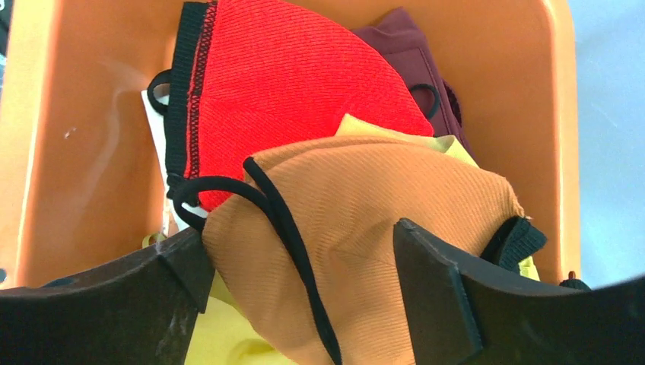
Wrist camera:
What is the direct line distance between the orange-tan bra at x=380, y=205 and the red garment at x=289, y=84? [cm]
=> Approximately 9.1 centimeters.
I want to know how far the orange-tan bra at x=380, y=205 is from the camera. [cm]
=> Approximately 13.8 centimeters.
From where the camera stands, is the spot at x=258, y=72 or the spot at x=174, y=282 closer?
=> The spot at x=174, y=282.
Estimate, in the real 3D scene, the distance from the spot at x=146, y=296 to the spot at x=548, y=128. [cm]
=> Approximately 21.9 centimeters.
